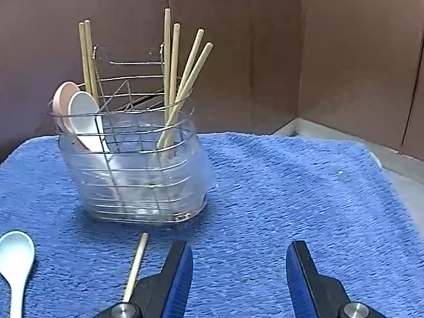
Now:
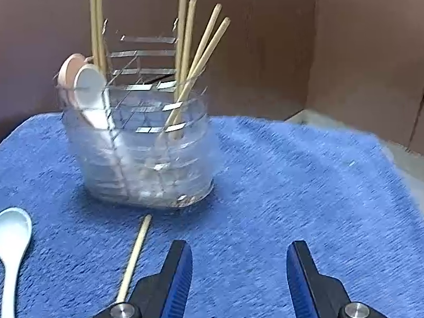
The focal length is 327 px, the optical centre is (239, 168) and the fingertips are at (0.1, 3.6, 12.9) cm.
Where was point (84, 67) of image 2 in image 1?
[77, 94]
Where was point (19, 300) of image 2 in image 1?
out of view
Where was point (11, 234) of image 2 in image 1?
[15, 255]
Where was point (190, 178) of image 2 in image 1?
[183, 195]
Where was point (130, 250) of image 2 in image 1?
[130, 266]
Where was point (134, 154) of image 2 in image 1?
[129, 175]
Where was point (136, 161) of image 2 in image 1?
[131, 181]
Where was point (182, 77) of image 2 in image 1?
[171, 100]
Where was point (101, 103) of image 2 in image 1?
[95, 128]
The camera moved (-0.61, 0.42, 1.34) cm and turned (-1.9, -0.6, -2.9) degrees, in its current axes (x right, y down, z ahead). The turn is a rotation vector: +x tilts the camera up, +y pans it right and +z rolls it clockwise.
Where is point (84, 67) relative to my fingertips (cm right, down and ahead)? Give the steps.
In image 1: (77, 94)
Lens distortion: too large to triangulate
Depth ≈ 27.2 cm
Right of the camera ≈ -14.6 cm
Down from the camera ≈ -9.5 cm
Offset = (right, down, depth) - fingertips = (-14.6, -9.5, 27.2) - (0.1, 3.6, 12.9) = (-14.7, -13.1, 14.3) cm
Would the fingertips close on that exact spot? no
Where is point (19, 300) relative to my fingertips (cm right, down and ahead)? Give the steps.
In image 1: out of view, so can't triangulate
Depth ≈ 22.1 cm
Right of the camera ≈ -19.3 cm
Down from the camera ≈ 11.6 cm
Offset = (right, down, depth) - fingertips = (-19.3, 11.6, 22.1) - (0.1, 3.6, 12.9) = (-19.4, 8.0, 9.2) cm
Would the fingertips close on that exact spot? no
